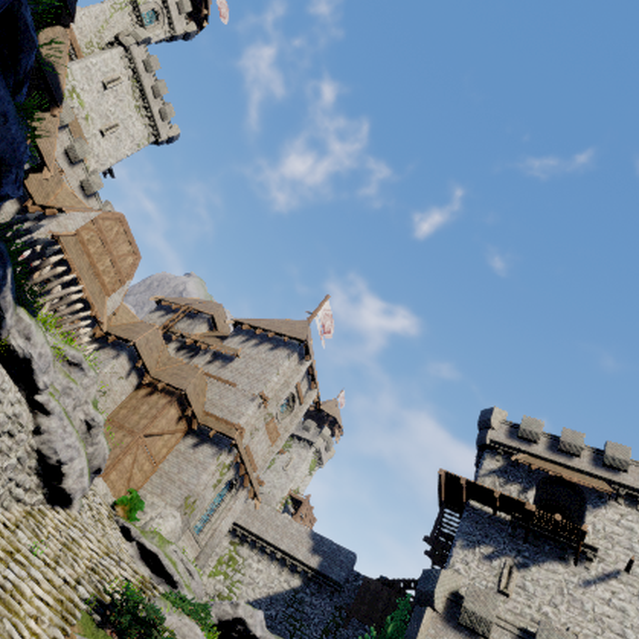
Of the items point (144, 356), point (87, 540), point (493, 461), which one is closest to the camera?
point (87, 540)

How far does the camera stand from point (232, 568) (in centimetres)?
4126

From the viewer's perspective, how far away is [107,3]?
44455 millimetres

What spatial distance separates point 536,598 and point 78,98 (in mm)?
51222

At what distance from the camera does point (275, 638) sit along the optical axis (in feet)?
94.7

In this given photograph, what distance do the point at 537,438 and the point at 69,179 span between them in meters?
40.9

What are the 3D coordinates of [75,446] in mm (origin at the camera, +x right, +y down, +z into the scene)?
(-8616, 4387, 16504)

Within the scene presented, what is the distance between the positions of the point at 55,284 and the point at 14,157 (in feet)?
37.5

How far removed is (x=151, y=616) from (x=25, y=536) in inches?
192

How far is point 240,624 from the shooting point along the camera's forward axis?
27046mm

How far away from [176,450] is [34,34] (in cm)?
2703

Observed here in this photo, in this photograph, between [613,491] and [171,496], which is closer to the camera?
[171,496]

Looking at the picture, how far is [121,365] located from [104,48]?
35.4 meters

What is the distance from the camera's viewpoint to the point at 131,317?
32727mm

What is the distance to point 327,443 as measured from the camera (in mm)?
78857

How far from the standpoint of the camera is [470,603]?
2495cm

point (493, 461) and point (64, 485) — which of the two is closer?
point (64, 485)

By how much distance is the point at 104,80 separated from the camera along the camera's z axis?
1709 inches

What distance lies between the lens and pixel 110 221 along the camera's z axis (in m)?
25.5

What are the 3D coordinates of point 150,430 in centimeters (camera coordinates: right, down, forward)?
(-1000, 638, 2792)

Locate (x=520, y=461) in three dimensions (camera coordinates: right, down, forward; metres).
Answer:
(13.34, 9.44, 36.37)

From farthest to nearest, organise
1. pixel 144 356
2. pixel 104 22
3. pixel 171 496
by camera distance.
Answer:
pixel 104 22, pixel 144 356, pixel 171 496

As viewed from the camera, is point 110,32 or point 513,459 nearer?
point 513,459
